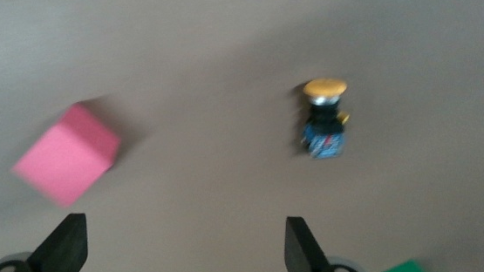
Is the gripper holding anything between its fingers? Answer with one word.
No
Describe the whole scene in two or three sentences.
A plain grey surface holds a bright pink block on the left and a small toy figure with a yellow-orange top, a dark middle and a blue patterned lower part on the right. Two black gripper fingers reach in from the bottom edge. A bit of something green is just visible at the lower right.
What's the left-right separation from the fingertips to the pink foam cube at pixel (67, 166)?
4.4 inches left.
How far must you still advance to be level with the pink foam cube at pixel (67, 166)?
Approx. 5.1 inches.
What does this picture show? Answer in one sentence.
It shows a pink block and a small figure with a yellow-orange top on a grey surface, with black gripper fingers at the bottom edge.
